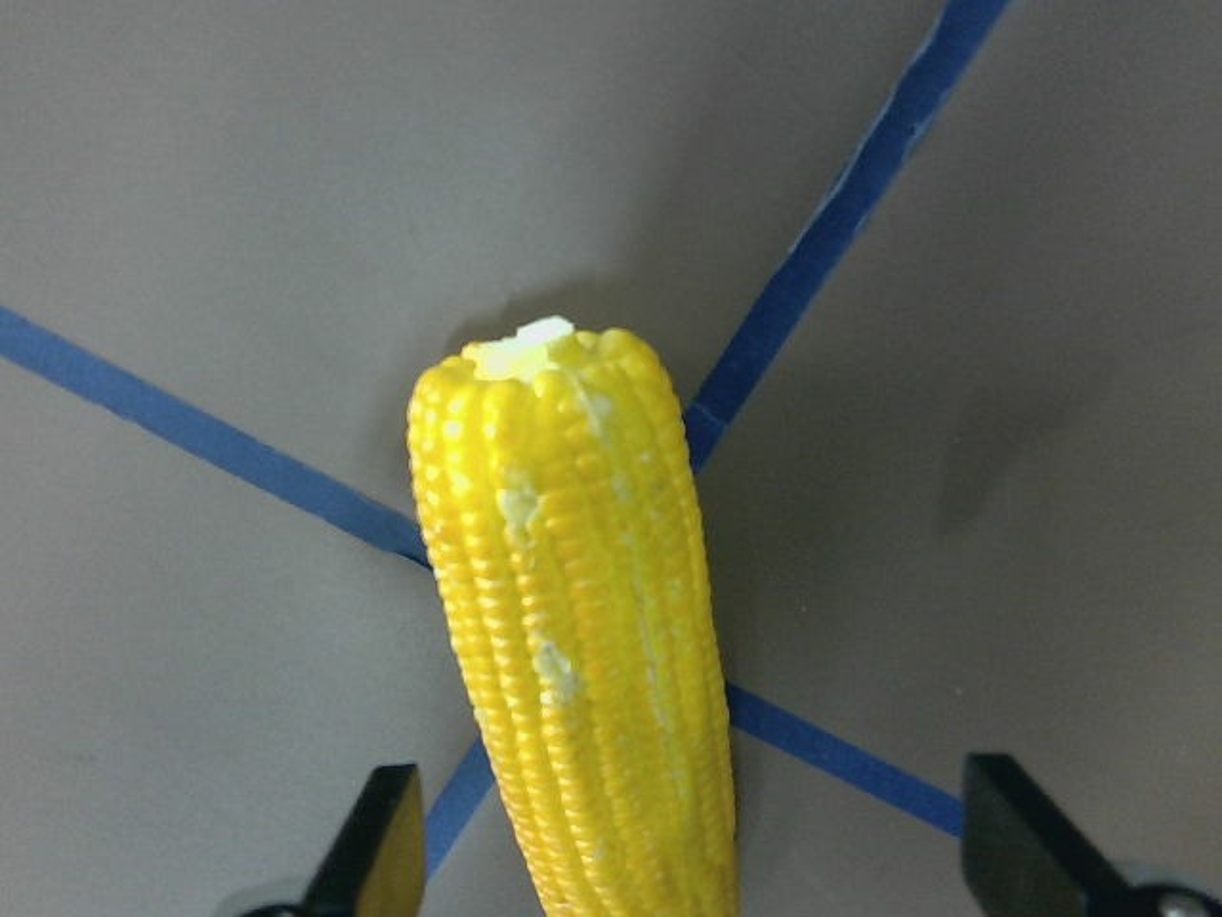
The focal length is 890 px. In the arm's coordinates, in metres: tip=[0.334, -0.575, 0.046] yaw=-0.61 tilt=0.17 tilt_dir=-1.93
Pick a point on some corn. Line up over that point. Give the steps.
Corn: at (554, 488)
Spot straight below the gripper: (680, 754)
Gap right in the image ≈ -0.022 m
Gap up in the image ≈ 0.056 m
Image right, in the arm's axes = (cos(yaw), sin(yaw)) = (cos(-0.61), sin(-0.61)) = (0.820, -0.573)
Image up, in the arm's axes = (-sin(yaw), cos(yaw)) = (0.573, 0.820)
Move = gap right × image right + gap up × image up = -0.022 × (0.820, -0.573) + 0.056 × (0.573, 0.820) = (0.014, 0.059) m
New position = tip + move = (0.334, -0.575) + (0.014, 0.059) = (0.348, -0.516) m
Length of the move = √(0.014² + 0.059²) = 0.061 m
Lined up before moving (within 0.02 m)? 0.061 ≥ 0.02, so no
